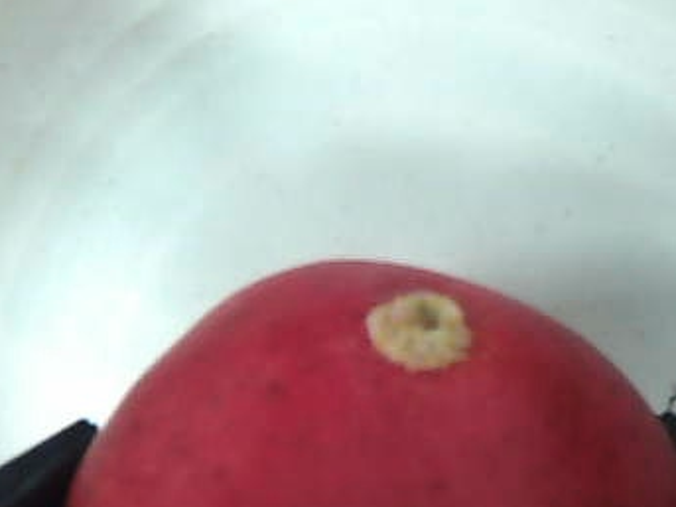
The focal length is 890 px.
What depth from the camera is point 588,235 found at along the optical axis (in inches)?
5.59

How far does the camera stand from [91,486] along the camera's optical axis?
94mm

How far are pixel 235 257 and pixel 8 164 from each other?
0.044 metres

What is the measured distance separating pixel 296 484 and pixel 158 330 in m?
0.096

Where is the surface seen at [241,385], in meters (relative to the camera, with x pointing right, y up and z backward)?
(-0.009, -0.013, -0.088)

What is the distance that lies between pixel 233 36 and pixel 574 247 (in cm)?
6.9

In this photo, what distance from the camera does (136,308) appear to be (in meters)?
0.173

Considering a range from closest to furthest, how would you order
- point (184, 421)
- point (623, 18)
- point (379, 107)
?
1. point (184, 421)
2. point (623, 18)
3. point (379, 107)

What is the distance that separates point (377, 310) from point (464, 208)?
6.3 cm

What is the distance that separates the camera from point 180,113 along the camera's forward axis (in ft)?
0.539

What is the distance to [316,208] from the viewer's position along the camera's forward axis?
16.0 centimetres

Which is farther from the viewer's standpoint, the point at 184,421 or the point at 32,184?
the point at 32,184

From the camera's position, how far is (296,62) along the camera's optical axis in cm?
15.7

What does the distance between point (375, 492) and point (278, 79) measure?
0.096 m

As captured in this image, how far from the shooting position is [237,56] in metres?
0.158

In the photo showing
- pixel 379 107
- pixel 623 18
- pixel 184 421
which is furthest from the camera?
pixel 379 107

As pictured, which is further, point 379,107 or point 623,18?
point 379,107

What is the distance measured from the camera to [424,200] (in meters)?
0.152

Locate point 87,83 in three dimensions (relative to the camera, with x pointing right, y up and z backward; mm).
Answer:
(-45, 30, -162)

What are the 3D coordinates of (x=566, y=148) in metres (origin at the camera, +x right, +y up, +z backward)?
(0.037, 0.017, -0.142)

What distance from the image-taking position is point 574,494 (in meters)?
0.082

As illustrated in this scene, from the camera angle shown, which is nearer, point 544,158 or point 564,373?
point 564,373

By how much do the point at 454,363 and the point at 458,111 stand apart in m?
0.071
